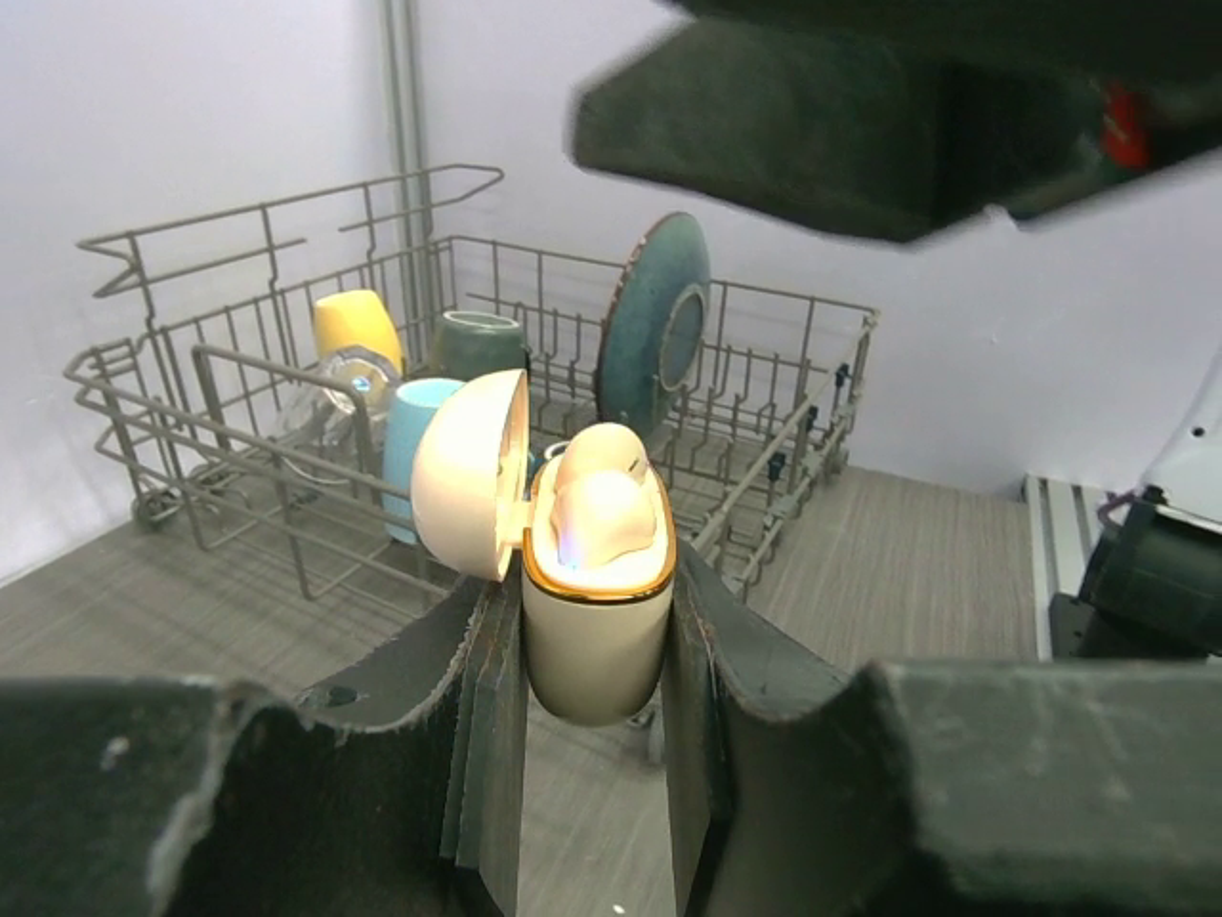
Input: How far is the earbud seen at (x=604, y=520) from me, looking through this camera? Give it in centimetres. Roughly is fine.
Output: Approximately 11 cm.
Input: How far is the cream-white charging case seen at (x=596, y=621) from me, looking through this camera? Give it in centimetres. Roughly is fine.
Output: Approximately 10 cm.
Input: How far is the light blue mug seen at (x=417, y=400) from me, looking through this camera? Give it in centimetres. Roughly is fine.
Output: Approximately 51 cm.
